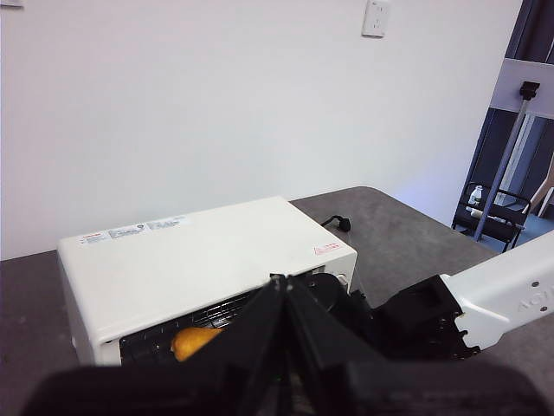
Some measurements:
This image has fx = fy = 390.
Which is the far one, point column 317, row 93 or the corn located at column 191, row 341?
point column 317, row 93

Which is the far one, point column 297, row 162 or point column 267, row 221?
point column 297, row 162

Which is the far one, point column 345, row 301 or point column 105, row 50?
point column 105, row 50

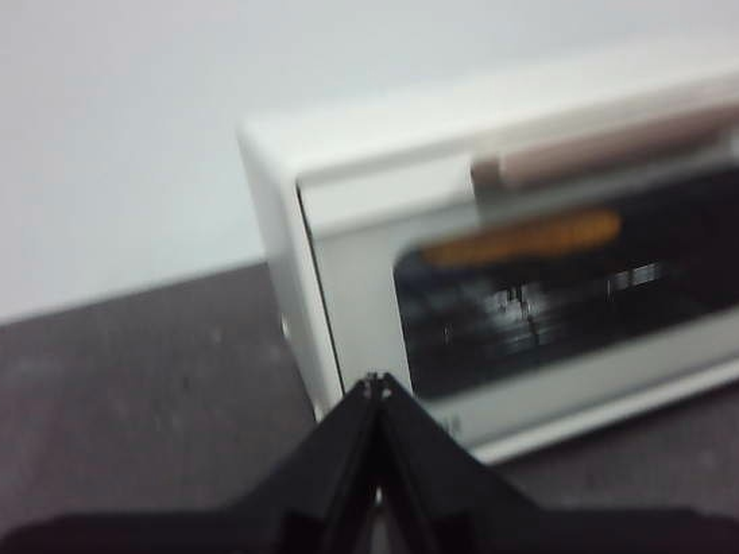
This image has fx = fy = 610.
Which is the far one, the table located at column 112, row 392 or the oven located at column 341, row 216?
table

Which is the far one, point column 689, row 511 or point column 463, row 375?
point column 463, row 375

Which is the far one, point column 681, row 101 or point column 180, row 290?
point column 180, row 290

